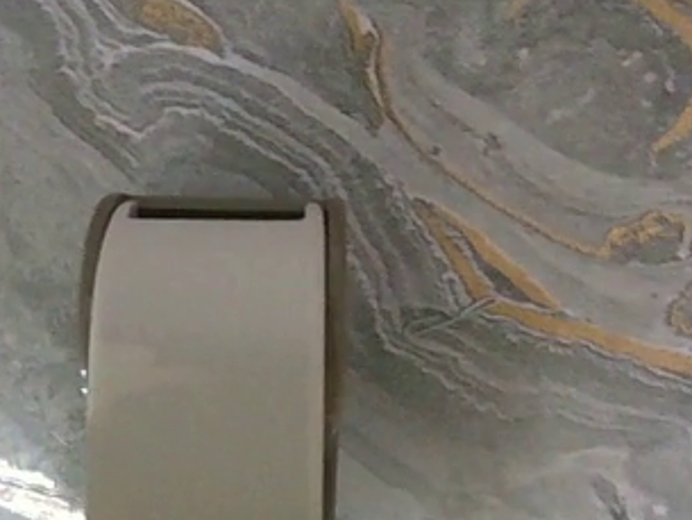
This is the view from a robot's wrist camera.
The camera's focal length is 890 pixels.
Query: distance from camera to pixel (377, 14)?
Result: That's 107 mm.
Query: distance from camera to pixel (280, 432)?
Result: That's 81 mm.
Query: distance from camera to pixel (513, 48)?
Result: That's 108 mm.
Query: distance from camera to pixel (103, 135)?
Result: That's 109 mm.
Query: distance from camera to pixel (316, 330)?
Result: That's 83 mm.
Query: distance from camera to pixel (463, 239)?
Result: That's 112 mm.
